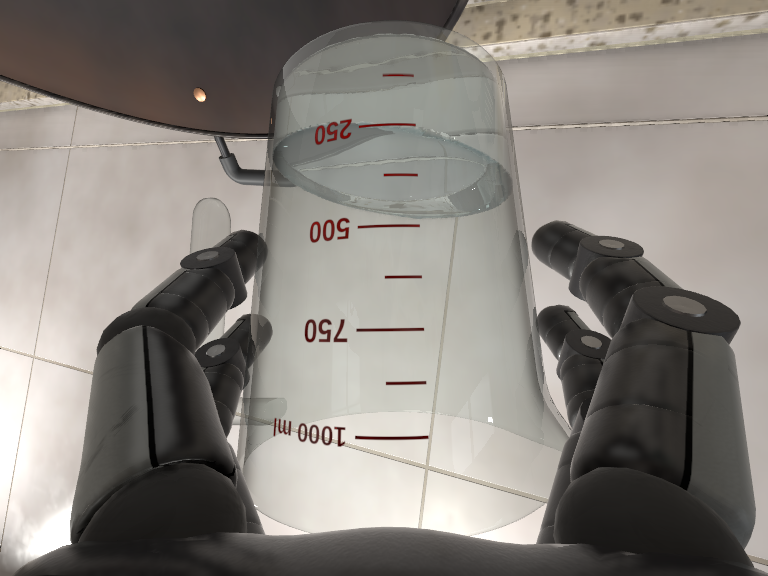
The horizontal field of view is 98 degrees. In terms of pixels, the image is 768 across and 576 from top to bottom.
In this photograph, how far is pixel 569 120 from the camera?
0.278 meters

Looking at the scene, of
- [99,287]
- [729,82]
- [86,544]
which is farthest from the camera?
[99,287]

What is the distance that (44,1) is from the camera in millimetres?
213

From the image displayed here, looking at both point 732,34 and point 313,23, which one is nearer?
point 313,23

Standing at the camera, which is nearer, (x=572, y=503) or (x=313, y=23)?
(x=572, y=503)

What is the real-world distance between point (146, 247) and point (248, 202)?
157mm

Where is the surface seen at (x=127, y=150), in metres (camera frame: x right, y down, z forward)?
(-0.338, -0.181, 0.443)

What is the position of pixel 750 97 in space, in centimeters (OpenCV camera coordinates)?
(26.3, -13.7, 24.2)

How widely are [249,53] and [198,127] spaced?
76mm

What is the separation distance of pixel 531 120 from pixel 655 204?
117 mm

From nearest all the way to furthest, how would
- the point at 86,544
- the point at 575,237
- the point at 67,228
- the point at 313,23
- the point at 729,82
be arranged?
the point at 86,544 → the point at 575,237 → the point at 313,23 → the point at 729,82 → the point at 67,228

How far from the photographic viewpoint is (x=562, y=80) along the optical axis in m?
0.283

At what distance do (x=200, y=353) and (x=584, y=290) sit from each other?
0.423ft

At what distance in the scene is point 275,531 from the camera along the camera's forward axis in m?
0.330

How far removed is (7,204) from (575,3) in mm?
779

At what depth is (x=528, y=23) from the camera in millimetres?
279

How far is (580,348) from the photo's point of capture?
115 mm

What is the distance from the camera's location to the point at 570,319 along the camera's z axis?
13.0cm

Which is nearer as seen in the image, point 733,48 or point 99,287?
point 733,48

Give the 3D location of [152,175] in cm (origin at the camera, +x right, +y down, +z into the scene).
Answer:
(-29.2, -14.2, 42.5)

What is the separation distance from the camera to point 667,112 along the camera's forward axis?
0.257 m

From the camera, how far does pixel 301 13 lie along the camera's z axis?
0.658 ft

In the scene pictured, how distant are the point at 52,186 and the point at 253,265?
585 mm
